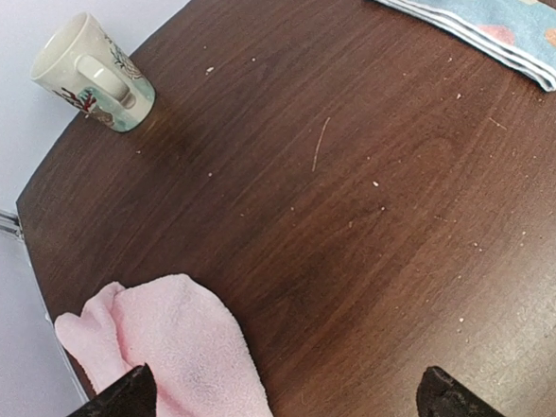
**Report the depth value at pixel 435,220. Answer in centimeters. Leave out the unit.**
22.6

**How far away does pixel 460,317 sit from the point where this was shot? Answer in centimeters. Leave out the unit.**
19.8

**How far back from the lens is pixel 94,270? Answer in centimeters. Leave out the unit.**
31.2

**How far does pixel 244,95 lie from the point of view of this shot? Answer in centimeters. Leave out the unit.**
31.9

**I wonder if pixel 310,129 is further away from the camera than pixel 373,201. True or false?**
True

